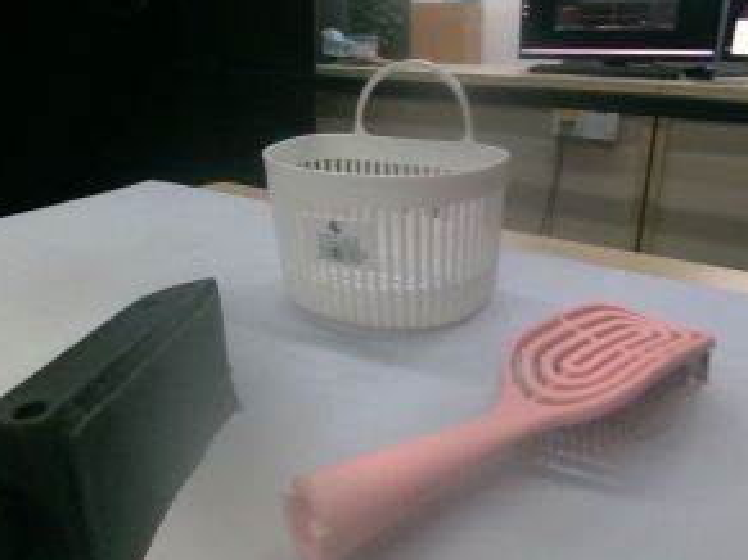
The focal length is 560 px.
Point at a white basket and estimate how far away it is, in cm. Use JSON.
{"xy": [386, 201], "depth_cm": 30.6}
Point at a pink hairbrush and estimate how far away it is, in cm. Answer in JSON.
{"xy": [587, 360], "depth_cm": 26.0}
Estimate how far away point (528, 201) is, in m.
1.600
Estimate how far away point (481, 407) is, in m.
0.277
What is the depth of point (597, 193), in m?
1.505
